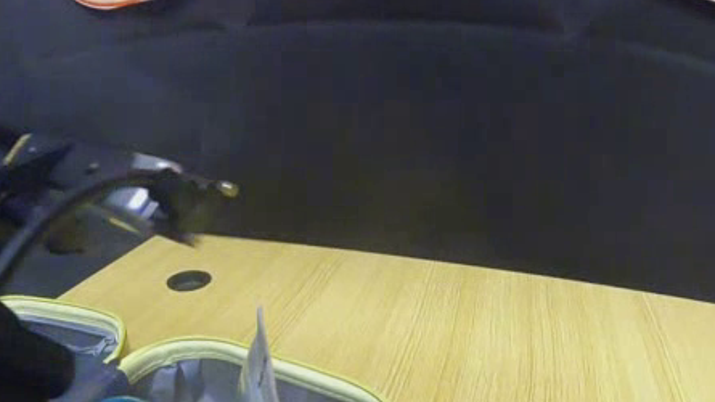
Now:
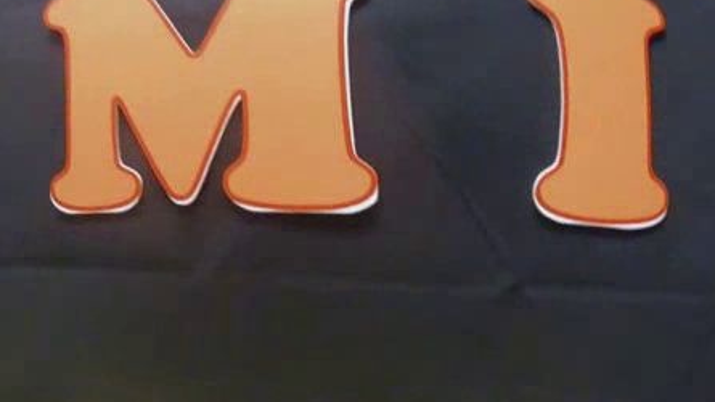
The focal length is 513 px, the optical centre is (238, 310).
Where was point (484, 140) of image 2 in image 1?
out of view
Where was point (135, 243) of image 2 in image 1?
out of view
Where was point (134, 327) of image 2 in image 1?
[474, 97]
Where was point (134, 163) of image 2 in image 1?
out of view
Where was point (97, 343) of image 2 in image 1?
[418, 118]
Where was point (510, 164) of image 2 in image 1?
out of view
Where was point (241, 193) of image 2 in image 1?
out of view
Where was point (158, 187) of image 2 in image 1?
out of view
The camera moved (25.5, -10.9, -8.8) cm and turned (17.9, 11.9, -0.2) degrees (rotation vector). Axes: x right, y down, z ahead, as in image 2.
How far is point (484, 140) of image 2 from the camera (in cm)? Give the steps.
Same point in image 1: out of view, so can't triangulate
Estimated depth ≈ 41.1 cm
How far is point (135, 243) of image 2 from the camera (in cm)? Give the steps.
Same point in image 1: out of view, so can't triangulate
Estimated depth ≈ 55.4 cm
